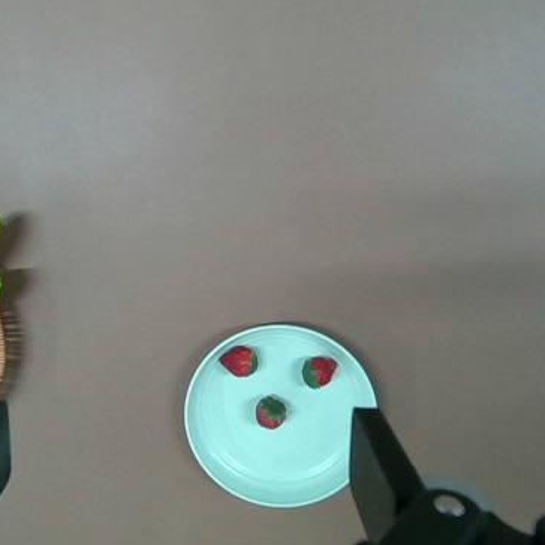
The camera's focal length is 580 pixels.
Distance from the fingertips to the red strawberry @ <240, 363>: 43.8 centimeters.
